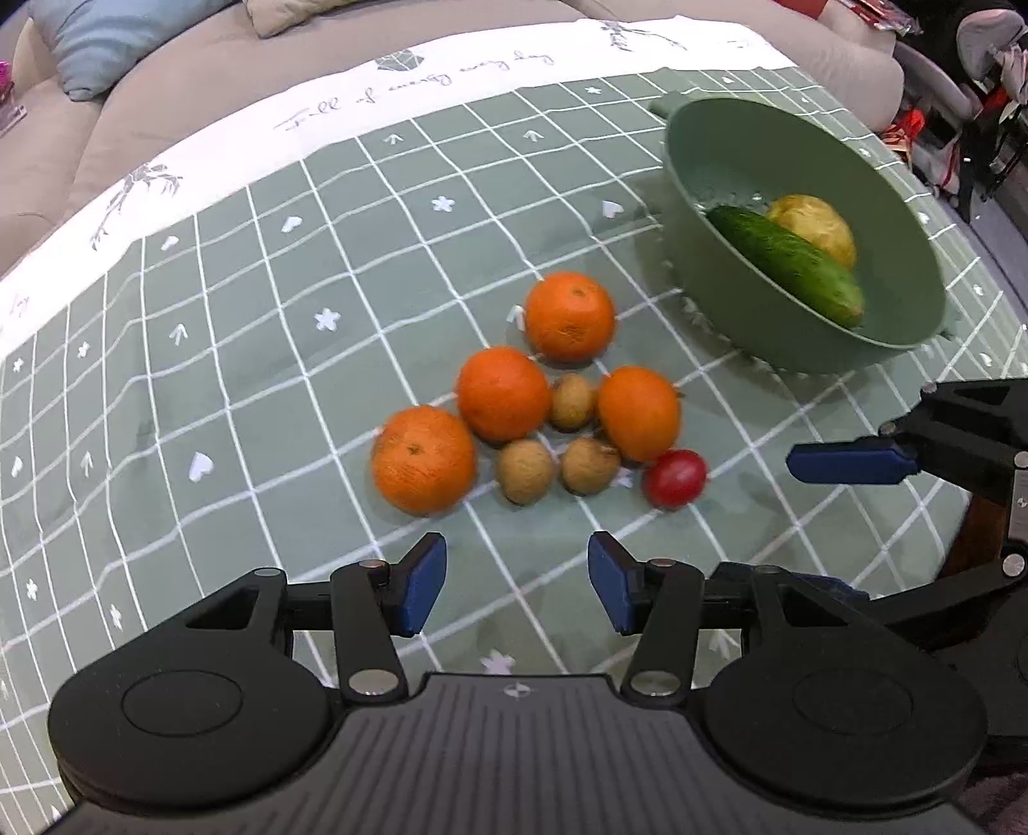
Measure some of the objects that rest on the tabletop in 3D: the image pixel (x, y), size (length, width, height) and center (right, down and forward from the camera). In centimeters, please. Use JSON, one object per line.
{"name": "orange fruit", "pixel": [423, 459], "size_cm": [4.2, 4.1, 3.5], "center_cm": [-3.8, 2.2, 20.4]}
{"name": "orange fruit", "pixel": [638, 410], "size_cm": [3.9, 3.4, 3.6], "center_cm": [5.4, 0.2, 21.5]}
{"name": "orange fruit", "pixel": [504, 396], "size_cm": [3.9, 3.6, 3.6], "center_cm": [-0.6, -0.5, 21.5]}
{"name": "small brown fruit", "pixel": [525, 469], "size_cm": [2.6, 2.3, 2.0], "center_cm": [0.5, 2.5, 21.2]}
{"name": "small brown fruit", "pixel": [589, 465], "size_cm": [2.5, 2.1, 2.1], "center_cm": [3.4, 2.3, 21.4]}
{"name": "red radish", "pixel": [676, 478], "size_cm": [2.8, 2.5, 1.8], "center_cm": [7.4, 3.0, 21.4]}
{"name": "small brown fruit", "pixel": [572, 408], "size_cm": [2.4, 1.9, 2.0], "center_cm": [2.6, -0.5, 22.5]}
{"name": "orange fruit", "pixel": [570, 317], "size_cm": [4.1, 3.6, 3.5], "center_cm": [2.7, -4.5, 23.3]}

